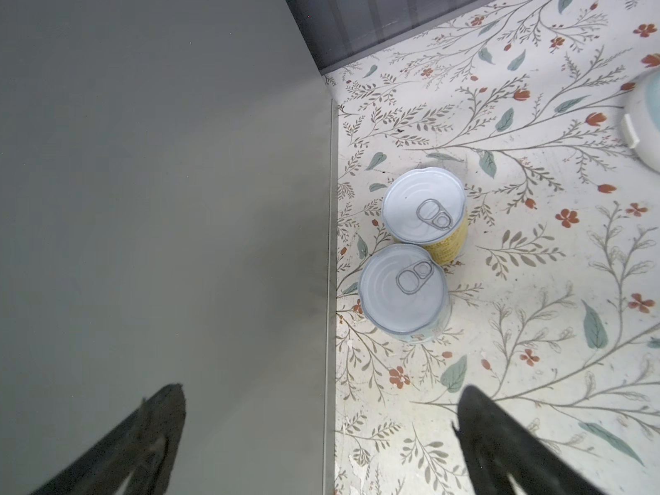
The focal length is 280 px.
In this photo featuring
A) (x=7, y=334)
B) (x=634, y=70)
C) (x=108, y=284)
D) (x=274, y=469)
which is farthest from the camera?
(x=634, y=70)

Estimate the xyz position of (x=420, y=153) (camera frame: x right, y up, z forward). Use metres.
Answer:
(0.113, 0.111, 0.353)

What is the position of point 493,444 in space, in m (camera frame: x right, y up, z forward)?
(0.044, -0.050, 0.079)

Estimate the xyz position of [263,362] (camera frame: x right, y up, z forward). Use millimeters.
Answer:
(-50, -80, 207)

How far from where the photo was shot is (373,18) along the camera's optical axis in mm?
456

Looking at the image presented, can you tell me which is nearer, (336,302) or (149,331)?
(149,331)

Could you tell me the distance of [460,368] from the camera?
25.7 cm

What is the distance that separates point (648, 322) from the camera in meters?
0.219

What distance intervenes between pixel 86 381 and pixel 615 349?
33.1 centimetres

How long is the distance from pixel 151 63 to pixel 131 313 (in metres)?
0.123

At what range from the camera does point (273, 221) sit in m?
0.242

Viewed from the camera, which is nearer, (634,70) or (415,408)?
(415,408)

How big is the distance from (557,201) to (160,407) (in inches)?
13.31

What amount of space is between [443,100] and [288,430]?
393 mm

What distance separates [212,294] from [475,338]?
9.00 inches

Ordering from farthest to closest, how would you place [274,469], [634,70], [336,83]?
1. [336,83]
2. [634,70]
3. [274,469]

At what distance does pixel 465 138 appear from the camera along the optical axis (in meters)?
0.335

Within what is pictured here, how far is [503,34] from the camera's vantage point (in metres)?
0.364

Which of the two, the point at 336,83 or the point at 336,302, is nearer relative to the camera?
the point at 336,302

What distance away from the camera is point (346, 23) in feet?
1.514

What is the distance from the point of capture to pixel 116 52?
0.418 ft

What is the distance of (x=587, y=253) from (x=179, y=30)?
0.350 meters

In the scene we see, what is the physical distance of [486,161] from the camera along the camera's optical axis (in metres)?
0.315
